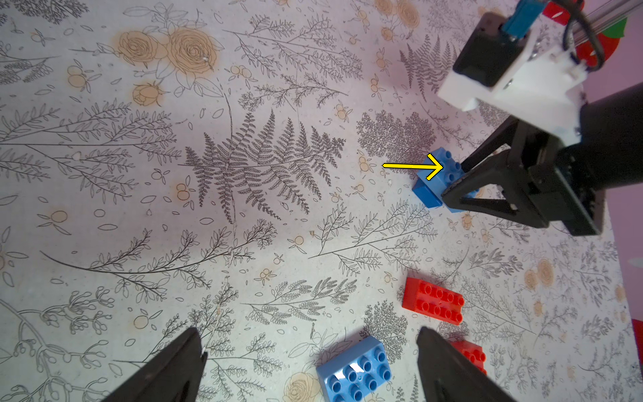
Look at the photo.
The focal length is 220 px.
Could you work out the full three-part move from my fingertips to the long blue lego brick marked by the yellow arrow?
130 mm right, 19 mm up, 159 mm forward

